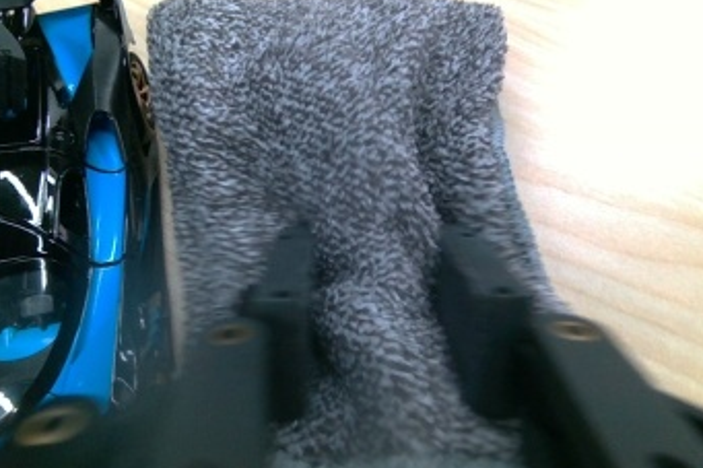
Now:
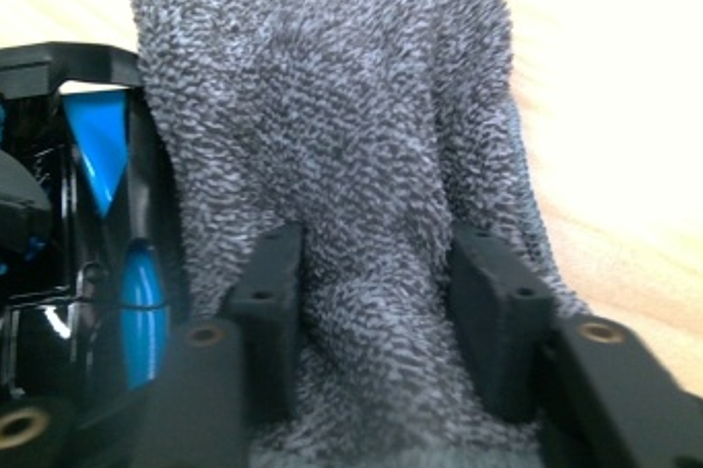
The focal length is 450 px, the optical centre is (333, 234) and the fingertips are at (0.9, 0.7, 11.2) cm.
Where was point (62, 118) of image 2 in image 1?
[38, 33]
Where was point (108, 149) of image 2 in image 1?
[78, 52]
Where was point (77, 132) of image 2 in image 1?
[52, 45]
